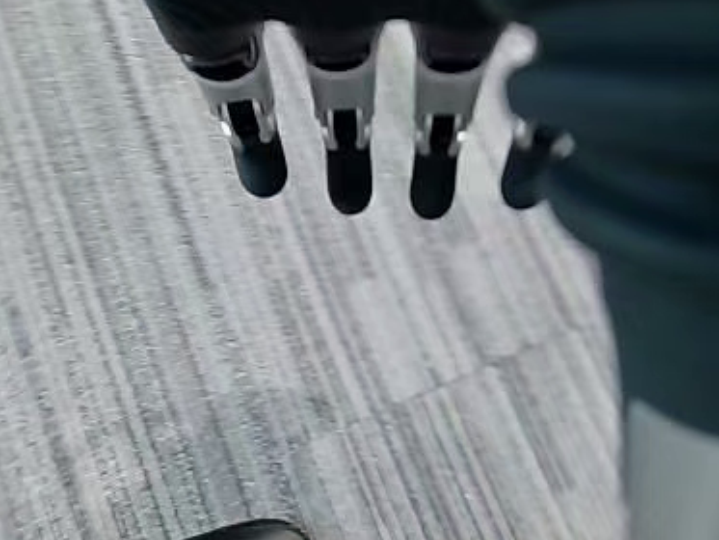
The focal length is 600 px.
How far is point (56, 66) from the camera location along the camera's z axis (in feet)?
1.59

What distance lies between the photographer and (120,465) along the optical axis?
0.42 metres

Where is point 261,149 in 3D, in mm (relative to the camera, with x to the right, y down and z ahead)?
(-26, -32, 171)

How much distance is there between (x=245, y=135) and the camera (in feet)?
0.54

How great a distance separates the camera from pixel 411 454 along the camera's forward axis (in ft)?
1.47

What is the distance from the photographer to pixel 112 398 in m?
0.43

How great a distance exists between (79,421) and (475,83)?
0.39m

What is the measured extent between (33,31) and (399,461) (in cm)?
41.5

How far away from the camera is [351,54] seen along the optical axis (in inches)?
5.34

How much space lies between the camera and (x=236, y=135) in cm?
16.5

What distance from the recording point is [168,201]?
1.556 ft

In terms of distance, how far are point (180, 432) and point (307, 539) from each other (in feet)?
0.38

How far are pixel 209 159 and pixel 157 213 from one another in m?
0.06

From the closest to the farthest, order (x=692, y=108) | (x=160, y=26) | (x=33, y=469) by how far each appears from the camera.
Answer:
(x=692, y=108)
(x=160, y=26)
(x=33, y=469)

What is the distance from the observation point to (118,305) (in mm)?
451

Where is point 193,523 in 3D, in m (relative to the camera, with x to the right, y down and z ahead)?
(-0.111, 0.173, 0.420)

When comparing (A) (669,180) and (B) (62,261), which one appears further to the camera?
(B) (62,261)

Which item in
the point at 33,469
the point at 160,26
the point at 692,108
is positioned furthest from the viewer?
the point at 33,469

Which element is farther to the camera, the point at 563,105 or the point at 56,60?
the point at 56,60

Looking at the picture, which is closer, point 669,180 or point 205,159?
point 669,180

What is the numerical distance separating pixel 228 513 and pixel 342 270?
0.19m

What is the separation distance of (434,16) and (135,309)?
407 mm

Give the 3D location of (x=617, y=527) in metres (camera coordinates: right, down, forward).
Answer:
(0.204, 0.205, 0.449)
